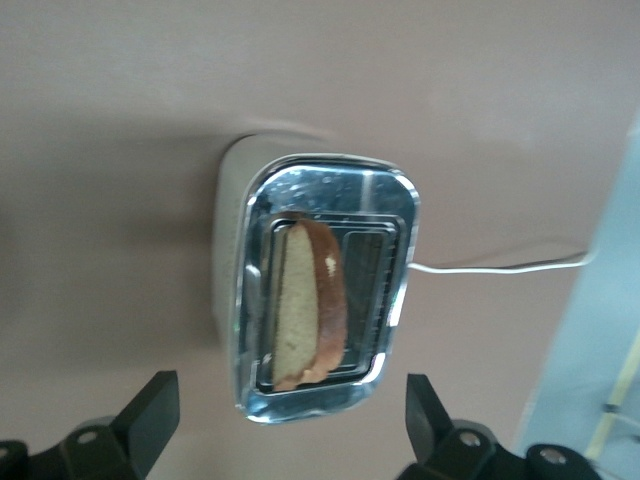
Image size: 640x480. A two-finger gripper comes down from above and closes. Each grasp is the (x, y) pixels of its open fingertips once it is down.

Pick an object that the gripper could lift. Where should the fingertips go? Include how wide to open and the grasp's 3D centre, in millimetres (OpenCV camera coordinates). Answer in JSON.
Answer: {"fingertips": [[265, 335], [357, 333]], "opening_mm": 68, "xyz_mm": [-6, 64, 267]}

